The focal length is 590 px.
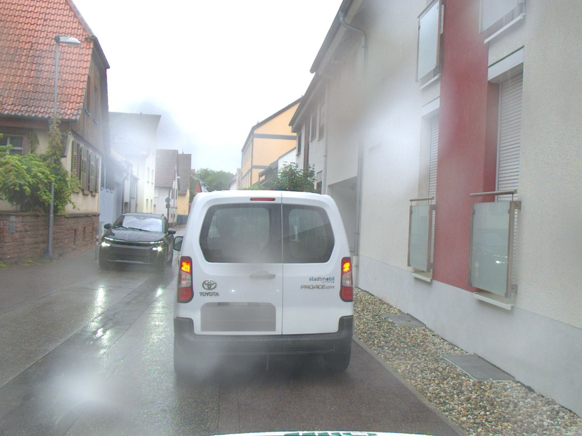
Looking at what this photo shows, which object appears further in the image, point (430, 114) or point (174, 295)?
point (430, 114)

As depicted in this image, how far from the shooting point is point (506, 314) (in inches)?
246

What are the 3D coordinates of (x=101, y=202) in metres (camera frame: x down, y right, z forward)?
(-0.77, -9.79, 30.49)

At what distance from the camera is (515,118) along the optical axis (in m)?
6.56

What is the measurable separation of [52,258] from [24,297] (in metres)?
7.38

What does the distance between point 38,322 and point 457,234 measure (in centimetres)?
594

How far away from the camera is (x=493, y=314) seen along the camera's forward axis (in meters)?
6.57

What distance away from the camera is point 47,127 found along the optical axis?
1858 cm

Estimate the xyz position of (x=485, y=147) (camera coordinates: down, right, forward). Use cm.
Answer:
(-80, 232, 697)

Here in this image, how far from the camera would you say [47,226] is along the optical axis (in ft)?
57.7

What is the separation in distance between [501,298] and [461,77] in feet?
9.86

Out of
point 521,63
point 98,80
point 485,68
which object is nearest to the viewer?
point 521,63

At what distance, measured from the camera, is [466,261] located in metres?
7.35

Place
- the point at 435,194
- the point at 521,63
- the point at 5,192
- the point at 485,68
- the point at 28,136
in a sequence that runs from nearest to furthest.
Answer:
the point at 521,63 → the point at 485,68 → the point at 435,194 → the point at 5,192 → the point at 28,136

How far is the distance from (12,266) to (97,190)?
37.2 feet

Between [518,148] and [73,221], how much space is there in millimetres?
17048

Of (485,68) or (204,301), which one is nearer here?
(204,301)

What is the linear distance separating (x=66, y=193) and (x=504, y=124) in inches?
579

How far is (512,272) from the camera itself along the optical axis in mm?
6454

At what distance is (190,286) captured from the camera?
17.9 feet

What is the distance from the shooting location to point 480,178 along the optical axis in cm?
706

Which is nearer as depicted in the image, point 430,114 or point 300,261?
point 300,261

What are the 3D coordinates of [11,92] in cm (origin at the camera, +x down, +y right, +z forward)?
(-389, -904, 1913)
